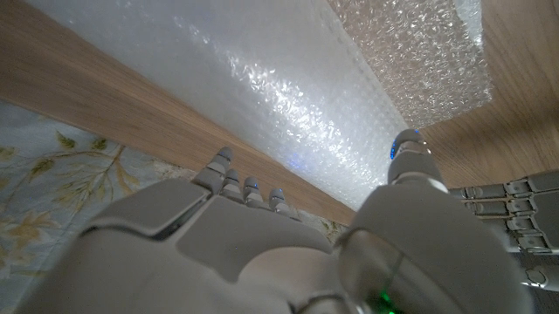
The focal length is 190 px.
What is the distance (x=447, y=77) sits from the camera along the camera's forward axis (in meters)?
0.21

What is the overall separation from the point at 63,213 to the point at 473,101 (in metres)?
0.62

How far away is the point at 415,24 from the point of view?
0.18 m

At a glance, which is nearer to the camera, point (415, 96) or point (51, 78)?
point (415, 96)

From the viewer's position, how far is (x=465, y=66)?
0.676ft

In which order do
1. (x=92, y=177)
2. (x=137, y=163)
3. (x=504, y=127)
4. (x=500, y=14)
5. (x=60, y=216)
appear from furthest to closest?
(x=137, y=163), (x=92, y=177), (x=60, y=216), (x=504, y=127), (x=500, y=14)

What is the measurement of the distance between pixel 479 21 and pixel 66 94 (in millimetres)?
550

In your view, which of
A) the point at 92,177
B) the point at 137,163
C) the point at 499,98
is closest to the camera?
the point at 499,98

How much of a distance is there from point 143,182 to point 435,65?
51.1cm

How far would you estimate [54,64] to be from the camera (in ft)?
0.89

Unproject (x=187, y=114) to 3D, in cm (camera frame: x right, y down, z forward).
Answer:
(-16.0, -7.6, 32.6)

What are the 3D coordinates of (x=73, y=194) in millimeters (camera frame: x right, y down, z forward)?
(-370, 51, 344)

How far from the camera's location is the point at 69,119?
0.36 metres

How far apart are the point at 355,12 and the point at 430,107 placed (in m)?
0.15

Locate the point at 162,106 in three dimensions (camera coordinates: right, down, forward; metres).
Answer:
(-0.198, -0.087, 0.320)

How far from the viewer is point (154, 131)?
0.37 metres

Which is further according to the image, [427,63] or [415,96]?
[415,96]

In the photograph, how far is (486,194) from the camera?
0.877 ft

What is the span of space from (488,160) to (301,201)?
1.293 ft

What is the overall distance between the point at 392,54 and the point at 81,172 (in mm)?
531

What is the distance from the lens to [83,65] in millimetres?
270

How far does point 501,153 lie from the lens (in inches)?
12.72
